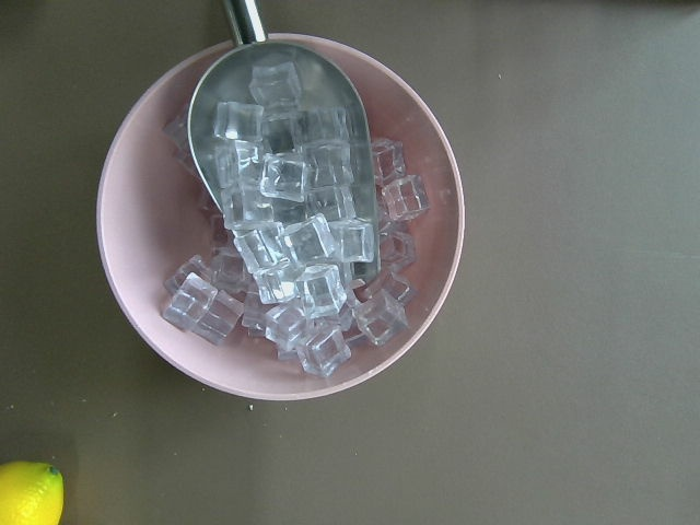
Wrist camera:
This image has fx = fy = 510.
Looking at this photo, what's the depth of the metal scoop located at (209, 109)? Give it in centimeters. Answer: 27.5 centimeters
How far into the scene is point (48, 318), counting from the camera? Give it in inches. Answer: 14.4 inches
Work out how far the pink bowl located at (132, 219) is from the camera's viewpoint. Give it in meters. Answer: 0.295 meters
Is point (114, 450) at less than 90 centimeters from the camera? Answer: yep
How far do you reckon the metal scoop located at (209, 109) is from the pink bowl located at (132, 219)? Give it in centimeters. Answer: 7.9 centimeters
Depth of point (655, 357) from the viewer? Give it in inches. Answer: 14.9 inches
